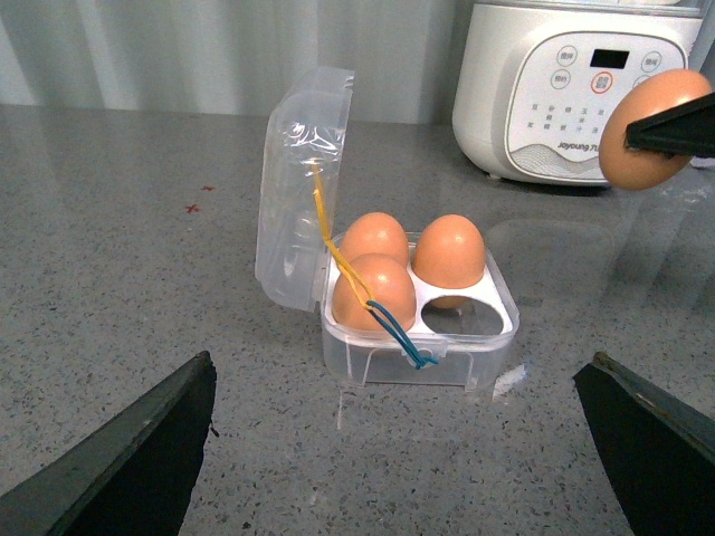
- So how far away from us is the white egg cooker at (x=569, y=89) in this picture, in cm?
- 40.4cm
- Which of these two is further from the camera: point (x=378, y=415), point (x=468, y=275)?
- point (x=468, y=275)
- How far is point (x=276, y=21) located from the white egg cooker at (x=569, y=89), in cm?
- 42.0cm
- Guess how far point (x=276, y=21) is from the lens. Use cm.
- 62.2cm
- Check whether the distance from the camera to point (x=321, y=169) is below 38cm. (Y/N)
- Y
- How distant is point (x=321, y=169) from point (x=601, y=191), in cm?
- 43.6cm
- camera to point (x=473, y=51) distance pls
Use cm.
- 46.8cm
